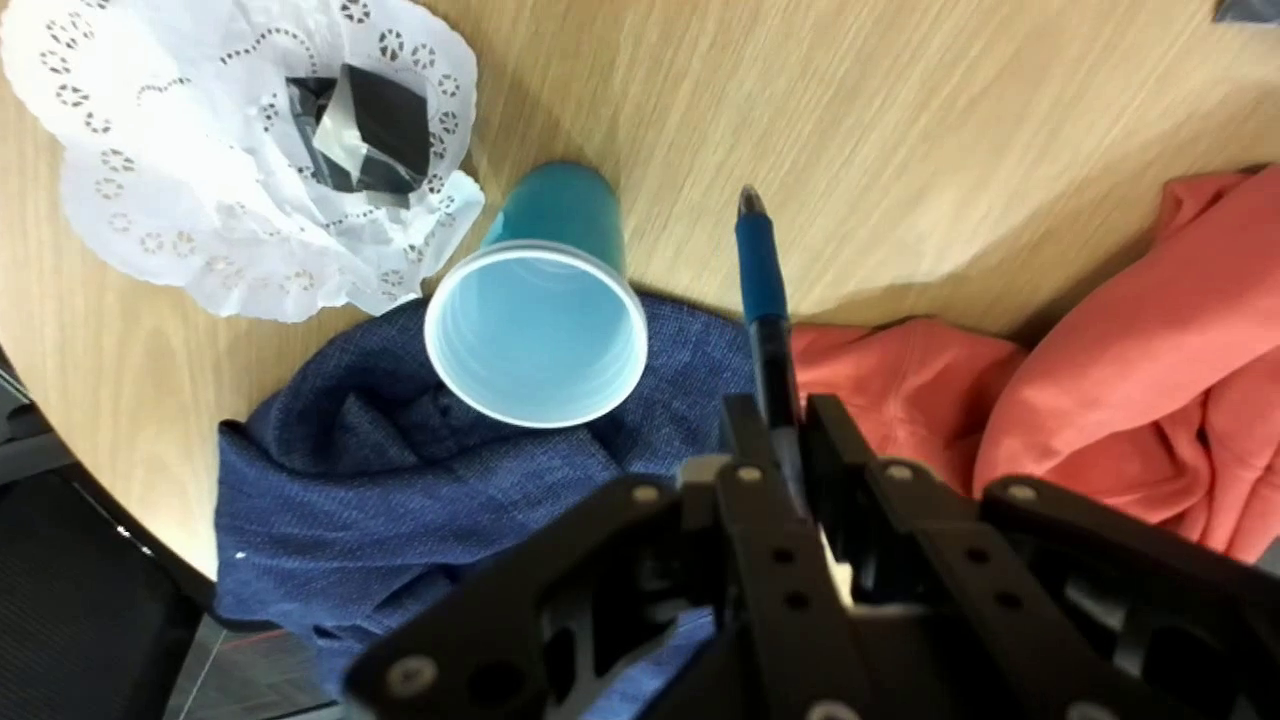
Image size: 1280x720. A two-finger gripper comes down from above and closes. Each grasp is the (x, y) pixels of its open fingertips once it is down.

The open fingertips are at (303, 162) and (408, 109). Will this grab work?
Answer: Yes

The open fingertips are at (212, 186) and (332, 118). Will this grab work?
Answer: No

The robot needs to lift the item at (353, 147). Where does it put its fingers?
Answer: [[310, 158], [400, 113]]

